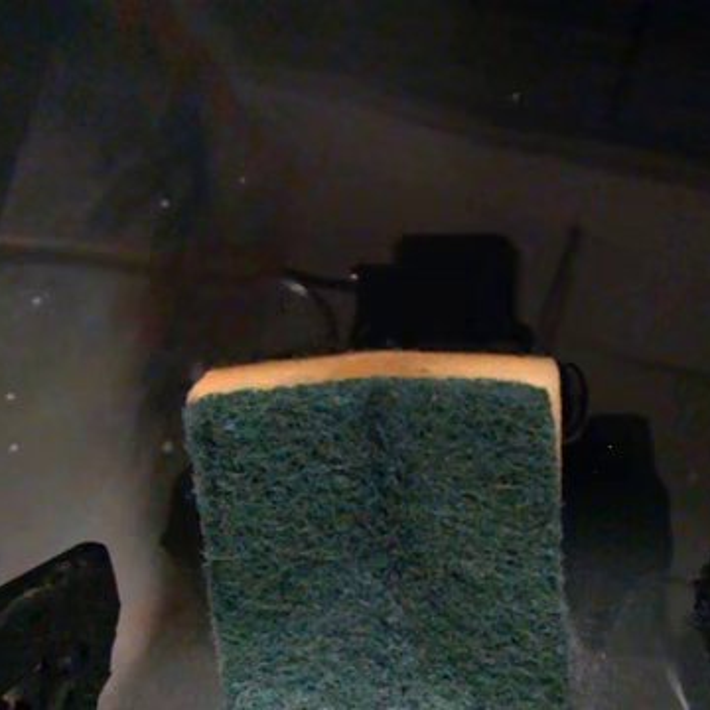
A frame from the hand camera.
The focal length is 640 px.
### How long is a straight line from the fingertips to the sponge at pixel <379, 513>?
about 1.3 centimetres

